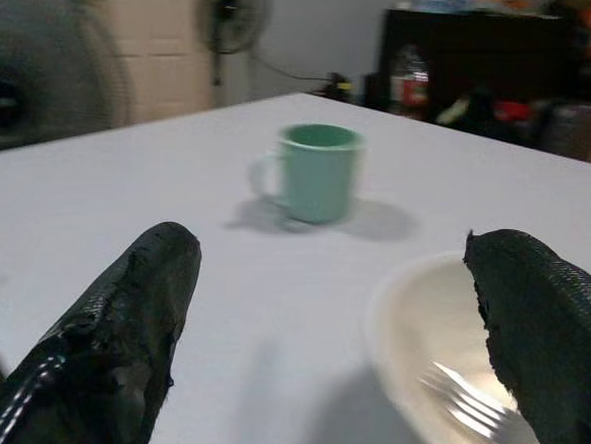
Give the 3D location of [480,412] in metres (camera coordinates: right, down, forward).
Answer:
(0.083, 0.086, 0.185)

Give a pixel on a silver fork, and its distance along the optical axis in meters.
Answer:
(469,401), 0.192 meters

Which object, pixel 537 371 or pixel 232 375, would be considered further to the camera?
pixel 232 375

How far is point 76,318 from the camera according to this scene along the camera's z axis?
6.2 cm

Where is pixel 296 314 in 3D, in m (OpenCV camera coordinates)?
(0.001, 0.060, 0.271)

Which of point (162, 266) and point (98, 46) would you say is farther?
point (98, 46)

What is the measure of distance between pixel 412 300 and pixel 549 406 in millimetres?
152

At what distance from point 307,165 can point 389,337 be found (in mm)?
209

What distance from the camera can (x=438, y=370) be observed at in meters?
0.21

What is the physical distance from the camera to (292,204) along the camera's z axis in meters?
0.39

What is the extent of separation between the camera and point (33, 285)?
11.63 inches

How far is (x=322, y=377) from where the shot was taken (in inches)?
8.96

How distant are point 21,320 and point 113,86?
69.8 cm

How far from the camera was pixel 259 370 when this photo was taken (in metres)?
0.23

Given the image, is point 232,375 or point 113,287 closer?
point 113,287

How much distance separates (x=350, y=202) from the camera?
1.317ft

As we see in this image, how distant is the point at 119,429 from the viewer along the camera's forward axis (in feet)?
0.21
